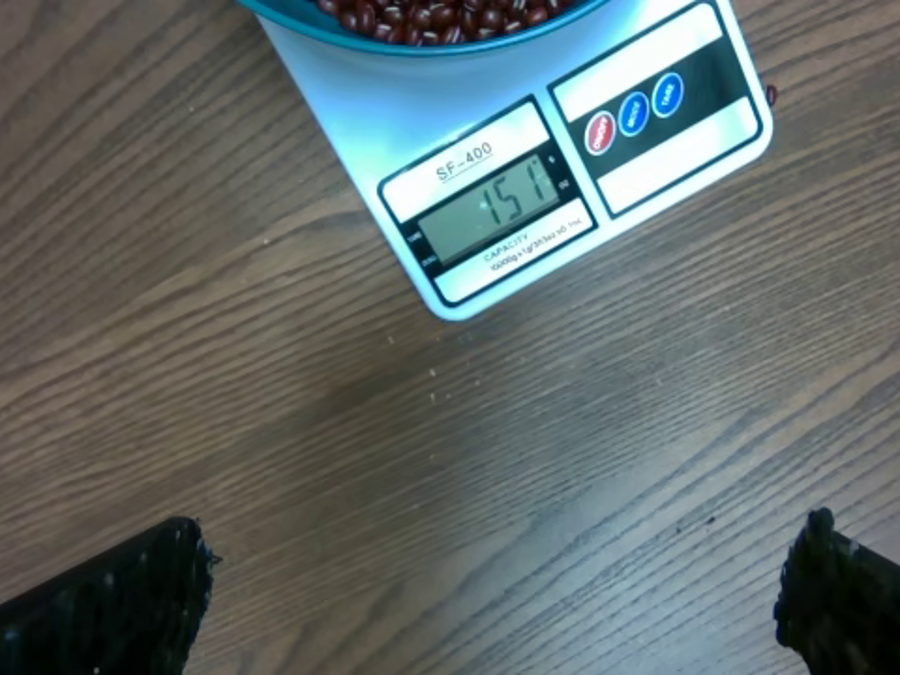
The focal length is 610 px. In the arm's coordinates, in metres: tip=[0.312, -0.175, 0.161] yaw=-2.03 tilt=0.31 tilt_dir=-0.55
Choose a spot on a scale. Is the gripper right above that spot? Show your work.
Scale: at (465, 207)
Spot straight below the gripper: (494, 360)
Offset right in the picture ≈ -0.011 m
Offset up in the picture ≈ 0.064 m
Picture right, in the arm's axes = (cos(yaw), sin(yaw)) = (cos(-2.03), sin(-2.03)) = (-0.443, -0.896)
Picture up, in the arm's axes = (-sin(yaw), cos(yaw)) = (0.896, -0.443)
Move = offset right · picture right + offset up · picture up = -0.011 · (-0.443, -0.896) + 0.064 · (0.896, -0.443) = (0.062, -0.018) m
Target = tip + move = (0.312, -0.175) + (0.062, -0.018) = (0.374, -0.193) m
Length of the move = √(0.062² + (-0.018)²) = 0.065 m
Lined up (within 0.02 m)? 0.065 ≥ 0.02, so no
